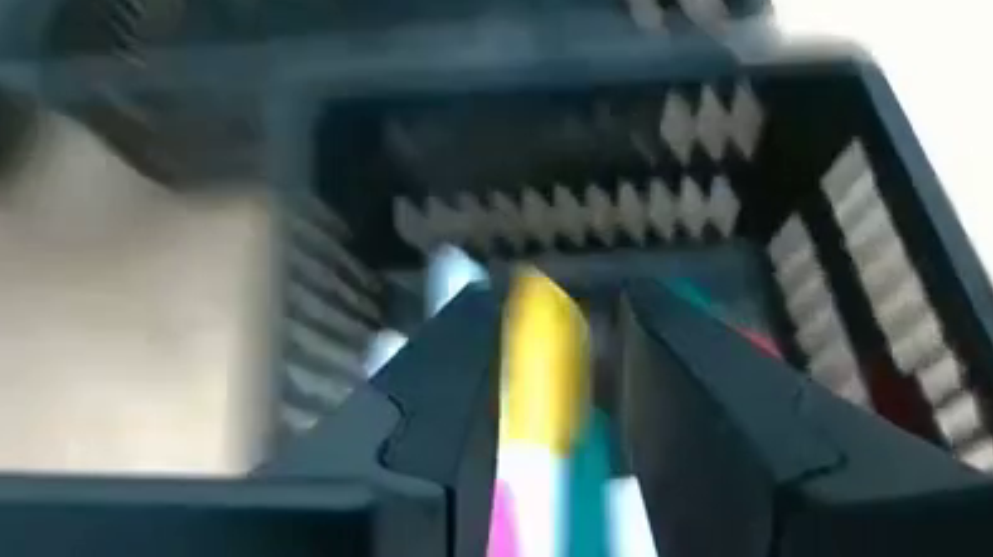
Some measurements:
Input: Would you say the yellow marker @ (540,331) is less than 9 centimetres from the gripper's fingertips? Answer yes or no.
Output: Yes
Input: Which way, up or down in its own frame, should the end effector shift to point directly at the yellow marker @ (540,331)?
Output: Down
